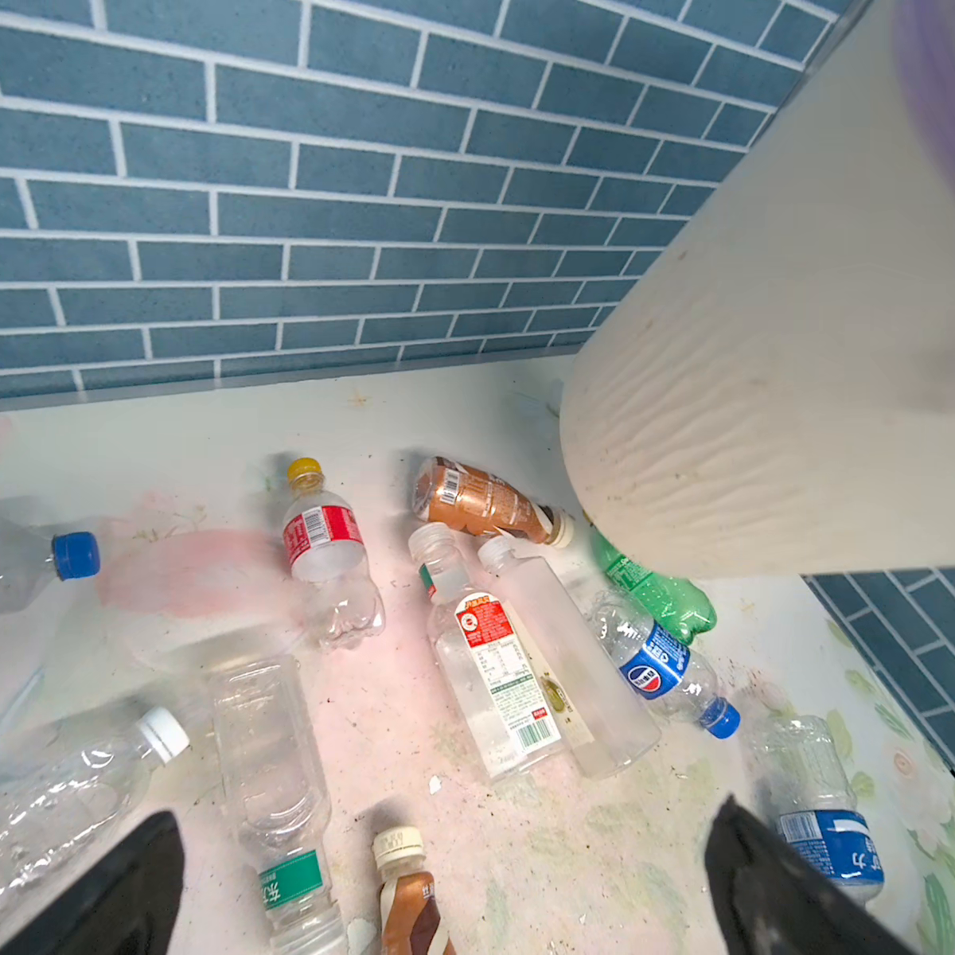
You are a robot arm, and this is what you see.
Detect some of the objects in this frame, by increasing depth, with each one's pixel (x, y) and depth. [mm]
brown plastic bottle: [412, 924]; 325 mm
clear plastic bottle: [278, 807]; 350 mm
clear plastic bottle: [604, 724]; 416 mm
clear plastic bottle: [489, 672]; 416 mm
clear plastic bottle: [325, 544]; 420 mm
clear plastic bottle: [675, 680]; 457 mm
clear plastic bottle: [802, 785]; 458 mm
brown plastic bottle: [465, 498]; 479 mm
green plastic bottle: [679, 606]; 503 mm

